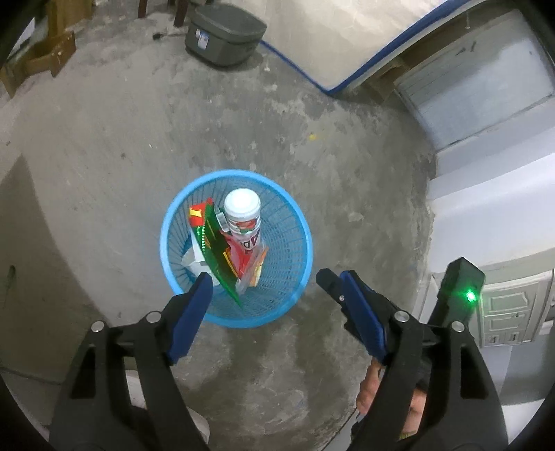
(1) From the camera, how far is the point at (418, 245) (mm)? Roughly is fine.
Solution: 996 mm from the camera.
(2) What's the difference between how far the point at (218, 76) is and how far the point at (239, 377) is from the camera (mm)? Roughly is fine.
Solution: By about 185 mm.
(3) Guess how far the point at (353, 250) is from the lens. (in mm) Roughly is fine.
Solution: Roughly 728 mm from the viewpoint.
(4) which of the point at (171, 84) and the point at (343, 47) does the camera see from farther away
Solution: The point at (343, 47) is further away.
